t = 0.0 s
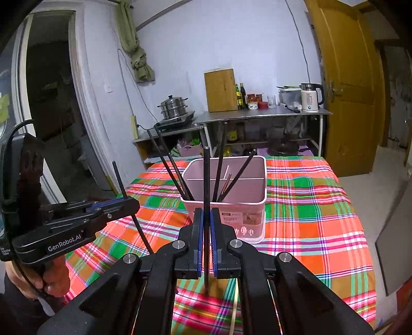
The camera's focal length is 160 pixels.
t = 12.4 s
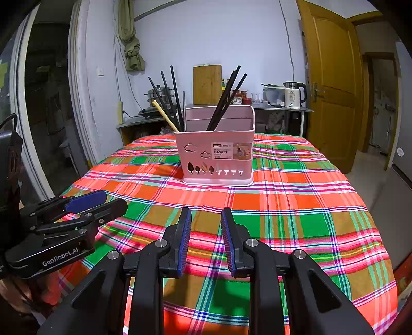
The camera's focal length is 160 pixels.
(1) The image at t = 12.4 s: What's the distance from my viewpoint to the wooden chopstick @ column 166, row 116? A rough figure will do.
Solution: 267 millimetres
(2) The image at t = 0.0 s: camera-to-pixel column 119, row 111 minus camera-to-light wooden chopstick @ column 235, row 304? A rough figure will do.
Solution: 1058 millimetres
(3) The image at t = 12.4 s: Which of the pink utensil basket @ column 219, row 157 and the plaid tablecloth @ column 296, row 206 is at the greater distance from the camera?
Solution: the pink utensil basket
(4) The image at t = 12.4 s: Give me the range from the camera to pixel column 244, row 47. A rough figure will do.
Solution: 1245 millimetres
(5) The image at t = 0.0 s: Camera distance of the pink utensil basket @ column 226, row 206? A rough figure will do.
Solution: 245 millimetres
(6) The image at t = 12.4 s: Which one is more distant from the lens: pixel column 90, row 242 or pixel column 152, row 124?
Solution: pixel column 152, row 124
